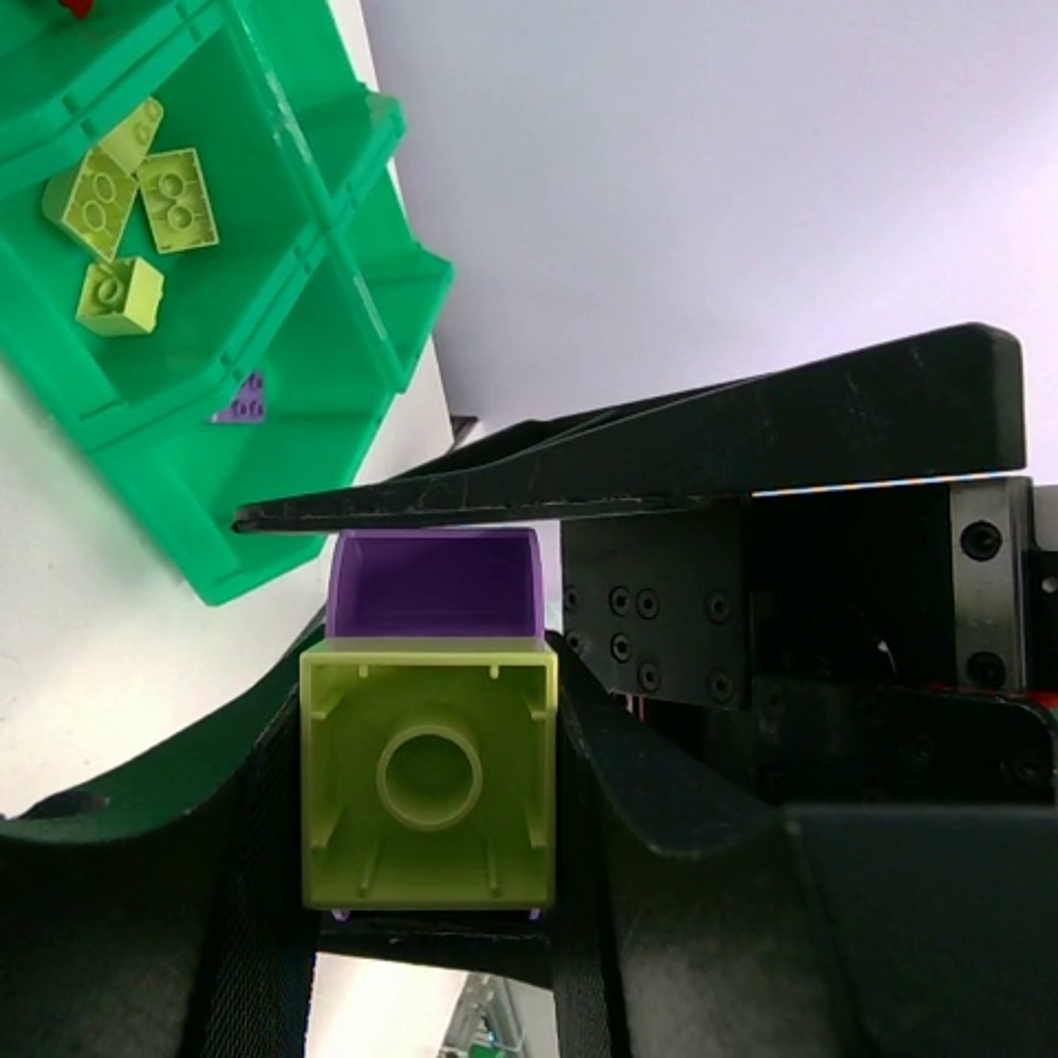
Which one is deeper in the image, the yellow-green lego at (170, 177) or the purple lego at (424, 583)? The yellow-green lego
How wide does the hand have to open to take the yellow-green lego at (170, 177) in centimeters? Approximately 3.2 cm
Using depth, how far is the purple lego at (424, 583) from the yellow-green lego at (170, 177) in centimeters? Approximately 39.7 cm
